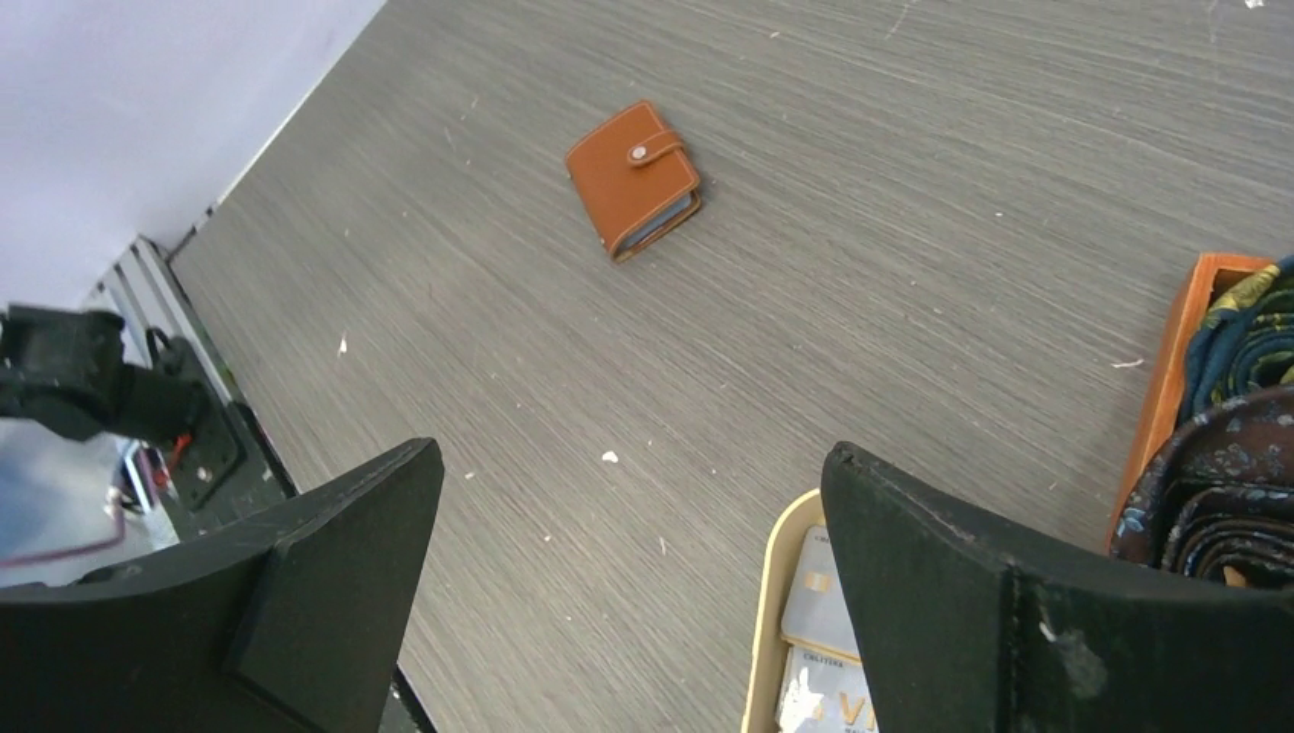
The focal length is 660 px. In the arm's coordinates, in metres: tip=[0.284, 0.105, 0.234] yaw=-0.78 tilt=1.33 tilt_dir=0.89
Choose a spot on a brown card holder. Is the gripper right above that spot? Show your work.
Brown card holder: pixel (630, 168)
Spot straight below the gripper: (794, 574)
Gap right in the image ≈ -0.082 m
Gap up in the image ≈ 0.272 m
Image right, in the arm's axes = (cos(yaw), sin(yaw)) = (cos(-0.78), sin(-0.78)) = (0.711, -0.703)
Image up, in the arm's axes = (-sin(yaw), cos(yaw)) = (0.703, 0.711)
Move = gap right * image right + gap up * image up = -0.082 * (0.711, -0.703) + 0.272 * (0.703, 0.711) = (0.133, 0.251) m
New position = tip + move = (0.284, 0.105) + (0.133, 0.251) = (0.417, 0.356) m
Length of the move = sqrt(0.133^2 + 0.251^2) = 0.284 m
Lined up (within 0.02 m)? 0.284 >= 0.02, so no
